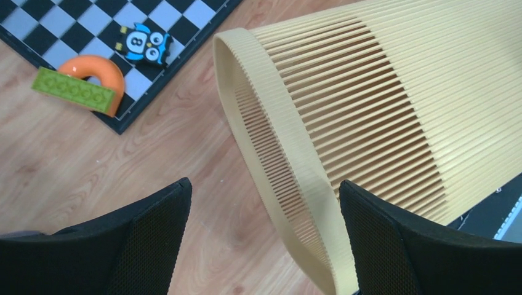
gripper lateral delta to the blue owl block (m; use signs: + is right) = -0.17
measured fingertip distance to the chessboard at <55, 30> (m) = 0.43
the green brick horizontal side vs hand = left
forward gap from the gripper tips along the approach axis to the green brick (m) = 0.20
the blue owl block depth along approach from the jaw tips (m) = 0.26
